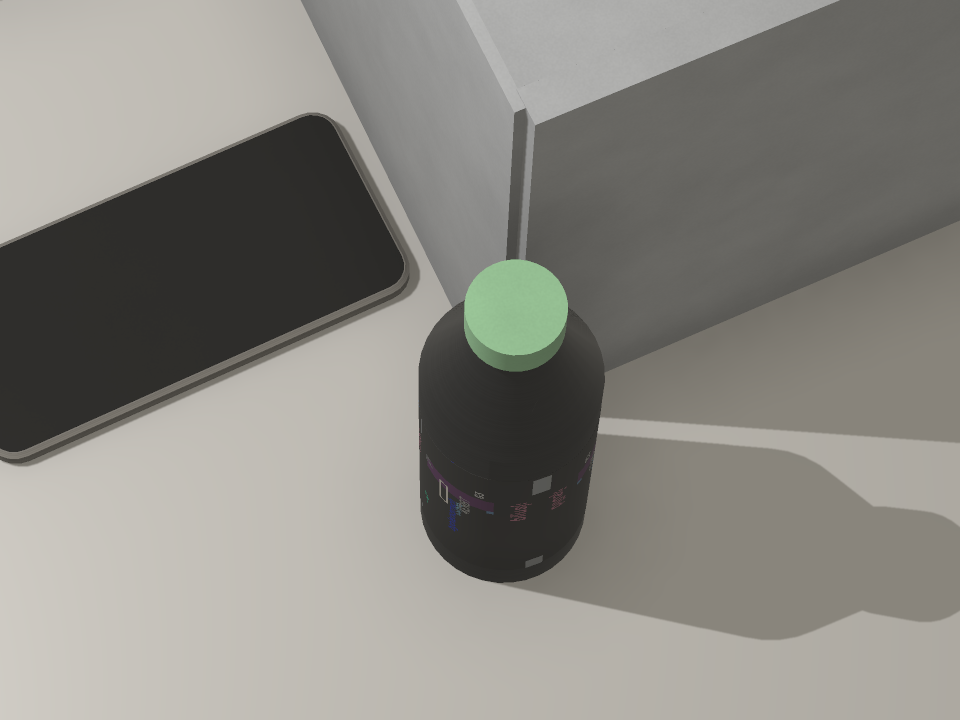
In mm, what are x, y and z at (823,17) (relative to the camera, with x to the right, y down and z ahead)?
(98, -98, 821)

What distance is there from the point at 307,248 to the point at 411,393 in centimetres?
6.4

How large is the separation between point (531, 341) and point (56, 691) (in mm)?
243

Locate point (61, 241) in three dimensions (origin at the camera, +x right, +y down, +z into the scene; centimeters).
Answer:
(-14.9, -4.2, 102.4)

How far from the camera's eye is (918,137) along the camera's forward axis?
37.17 inches

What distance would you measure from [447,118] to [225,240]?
0.512ft

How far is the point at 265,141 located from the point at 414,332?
89 millimetres

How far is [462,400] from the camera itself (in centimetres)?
86.2

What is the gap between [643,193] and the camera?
2.890 ft

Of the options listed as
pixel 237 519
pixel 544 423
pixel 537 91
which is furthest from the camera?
pixel 237 519

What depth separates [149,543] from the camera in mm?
992

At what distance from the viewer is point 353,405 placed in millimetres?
1011

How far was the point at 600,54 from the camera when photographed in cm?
80.8

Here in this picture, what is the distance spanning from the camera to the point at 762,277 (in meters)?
1.001

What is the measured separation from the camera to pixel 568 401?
2.836 ft

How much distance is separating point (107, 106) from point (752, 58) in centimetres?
31.2

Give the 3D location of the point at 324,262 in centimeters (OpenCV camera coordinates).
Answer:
(-5.5, -3.5, 102.2)

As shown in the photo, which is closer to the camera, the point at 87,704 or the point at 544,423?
the point at 544,423

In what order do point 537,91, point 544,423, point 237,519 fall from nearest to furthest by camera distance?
point 537,91 → point 544,423 → point 237,519

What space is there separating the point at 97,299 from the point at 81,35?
110 mm

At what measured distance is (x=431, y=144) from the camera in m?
0.938

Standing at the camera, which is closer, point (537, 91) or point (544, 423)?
point (537, 91)
